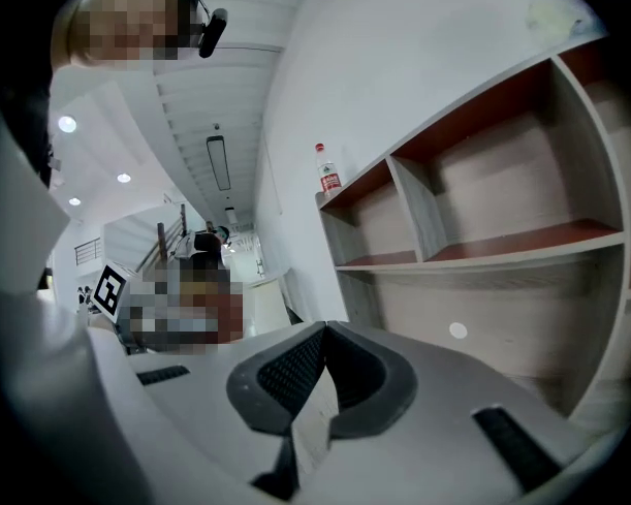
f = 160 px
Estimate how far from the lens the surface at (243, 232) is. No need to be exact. 188 in.
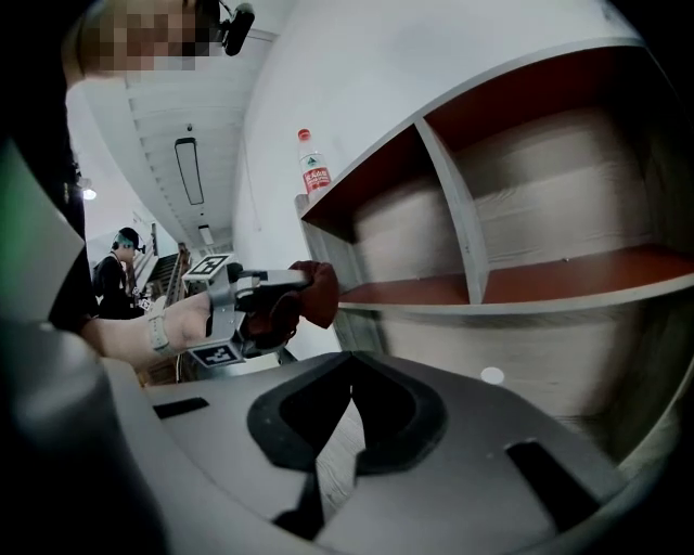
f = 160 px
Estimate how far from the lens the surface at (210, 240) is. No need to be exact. 122 in.
